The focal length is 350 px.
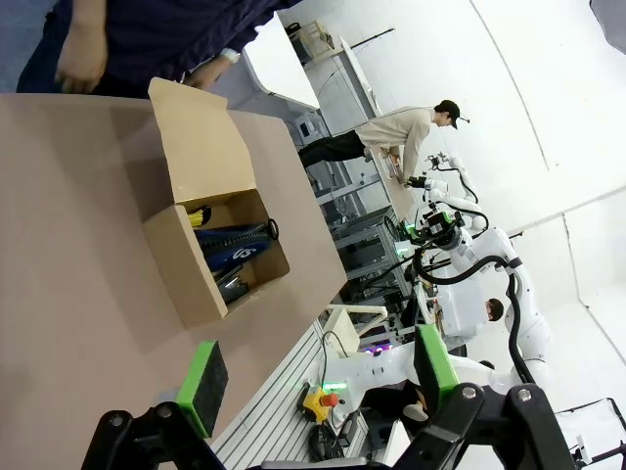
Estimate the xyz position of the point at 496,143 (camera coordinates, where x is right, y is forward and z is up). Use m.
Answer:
(2.123, 3.669, 1.126)

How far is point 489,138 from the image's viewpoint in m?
3.685

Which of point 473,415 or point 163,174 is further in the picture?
point 163,174

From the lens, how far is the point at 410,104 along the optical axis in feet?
12.951

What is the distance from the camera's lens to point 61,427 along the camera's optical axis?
29.3 centimetres

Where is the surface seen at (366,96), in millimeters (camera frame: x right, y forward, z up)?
(506, 3239, 1393)

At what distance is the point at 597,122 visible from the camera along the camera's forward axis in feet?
9.945

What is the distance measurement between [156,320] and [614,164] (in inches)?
184.78

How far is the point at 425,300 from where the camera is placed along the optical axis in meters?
2.677

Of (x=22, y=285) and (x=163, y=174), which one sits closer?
(x=22, y=285)

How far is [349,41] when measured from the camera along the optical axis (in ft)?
13.139

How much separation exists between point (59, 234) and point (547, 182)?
445.3 cm

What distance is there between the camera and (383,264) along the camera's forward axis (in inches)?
103.76

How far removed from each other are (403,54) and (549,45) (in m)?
1.831

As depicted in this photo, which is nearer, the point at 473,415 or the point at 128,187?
the point at 473,415

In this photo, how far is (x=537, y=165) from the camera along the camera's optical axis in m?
3.530

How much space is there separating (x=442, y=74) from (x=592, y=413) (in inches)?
150.79
